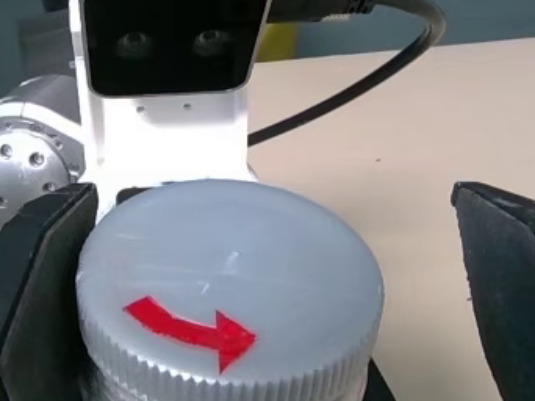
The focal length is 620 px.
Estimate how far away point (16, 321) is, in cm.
8.1
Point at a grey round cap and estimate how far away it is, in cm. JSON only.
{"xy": [232, 295], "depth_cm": 10.0}
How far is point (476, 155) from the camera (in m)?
0.48
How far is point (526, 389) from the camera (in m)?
0.10
